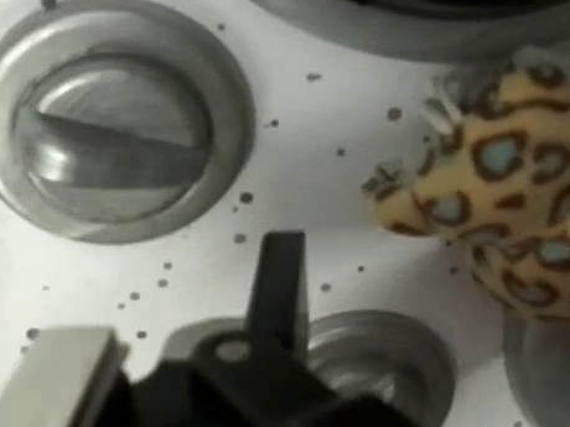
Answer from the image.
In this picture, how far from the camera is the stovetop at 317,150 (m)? 0.196 meters.
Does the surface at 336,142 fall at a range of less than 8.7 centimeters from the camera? No.
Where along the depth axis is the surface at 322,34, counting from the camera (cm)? 17.7 centimeters.
